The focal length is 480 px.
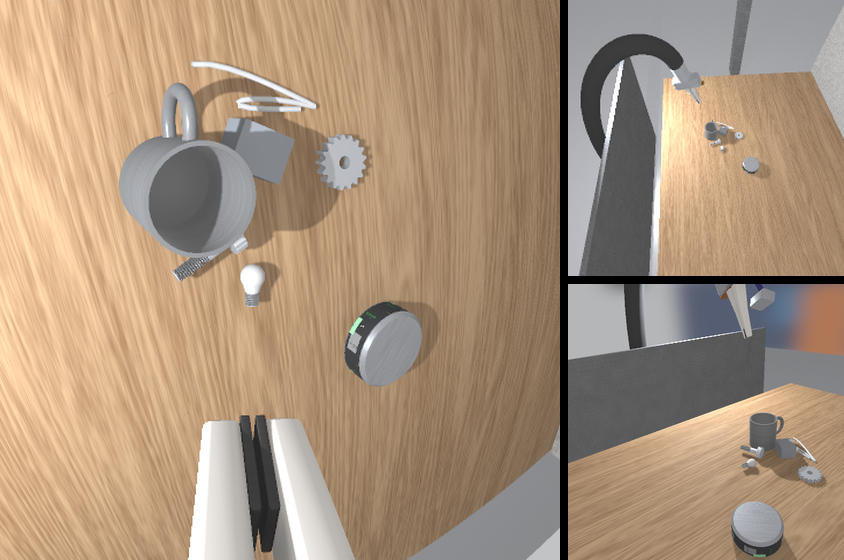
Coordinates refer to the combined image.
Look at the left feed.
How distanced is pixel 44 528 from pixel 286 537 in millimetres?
451

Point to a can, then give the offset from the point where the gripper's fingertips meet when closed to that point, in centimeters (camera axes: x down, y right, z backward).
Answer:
(382, 343), offset (3.1, 10.8, -37.5)

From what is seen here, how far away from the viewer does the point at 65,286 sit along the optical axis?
0.329m

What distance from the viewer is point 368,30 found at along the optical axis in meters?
0.387

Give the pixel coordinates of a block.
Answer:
(259, 147)

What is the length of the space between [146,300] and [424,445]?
1.541 ft

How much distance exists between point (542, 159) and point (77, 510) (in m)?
0.698

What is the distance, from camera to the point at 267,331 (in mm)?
433

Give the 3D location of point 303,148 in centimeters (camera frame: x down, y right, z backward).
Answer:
(-11.0, 2.1, -39.1)

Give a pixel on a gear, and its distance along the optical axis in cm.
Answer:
(333, 158), 39.8 cm

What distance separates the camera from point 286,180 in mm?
393

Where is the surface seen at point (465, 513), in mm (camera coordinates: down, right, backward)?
(451, 384, -822)

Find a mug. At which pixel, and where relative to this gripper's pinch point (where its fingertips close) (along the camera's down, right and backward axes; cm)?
(188,185), offset (-10.3, -6.3, -26.0)

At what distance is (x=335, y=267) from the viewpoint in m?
0.448

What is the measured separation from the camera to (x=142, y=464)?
1.366 feet

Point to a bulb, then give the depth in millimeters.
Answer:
[252,284], 386 millimeters

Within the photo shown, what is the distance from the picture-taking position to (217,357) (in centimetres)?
41.6

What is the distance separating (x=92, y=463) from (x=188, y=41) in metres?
0.370

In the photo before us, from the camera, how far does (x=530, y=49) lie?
1.654ft
